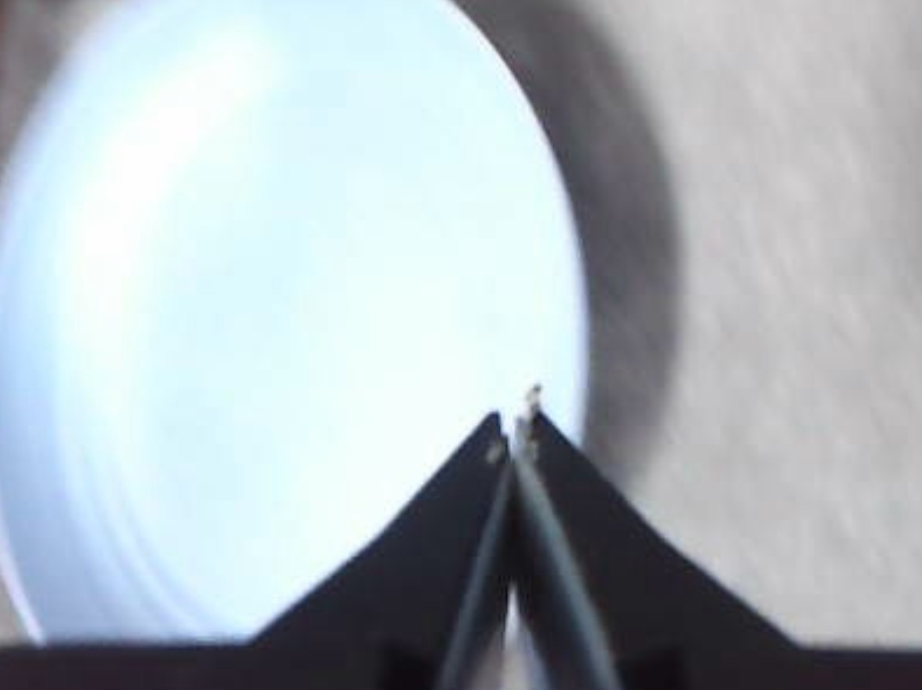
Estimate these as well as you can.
which way to nudge the arm for the plate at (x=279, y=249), left or right left
Ignoring left-right and up-down, how far ahead of the fingers along the gripper's axis is the plate? 15.9 cm
